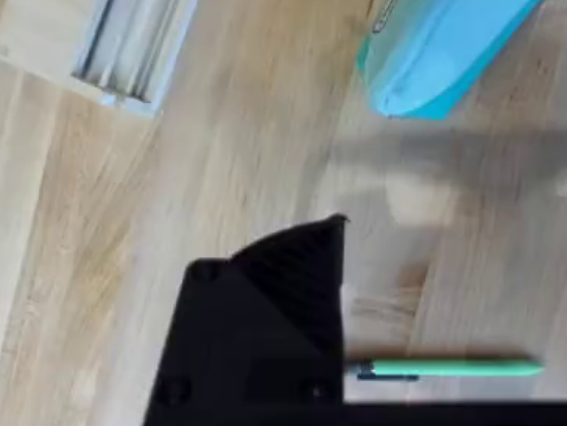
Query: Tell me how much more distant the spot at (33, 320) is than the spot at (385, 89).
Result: About 14.5 centimeters.
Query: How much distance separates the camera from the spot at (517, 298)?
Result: About 38.0 centimeters.
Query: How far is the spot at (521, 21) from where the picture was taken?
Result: About 35.4 centimeters.
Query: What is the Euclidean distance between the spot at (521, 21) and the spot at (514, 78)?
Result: About 4.1 centimeters.
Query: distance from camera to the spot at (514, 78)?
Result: About 37.9 centimeters.
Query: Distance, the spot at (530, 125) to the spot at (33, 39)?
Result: About 35.6 centimeters.
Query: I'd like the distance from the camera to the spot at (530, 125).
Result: About 37.6 centimeters.
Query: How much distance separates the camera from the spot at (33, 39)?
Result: About 42.4 centimeters.
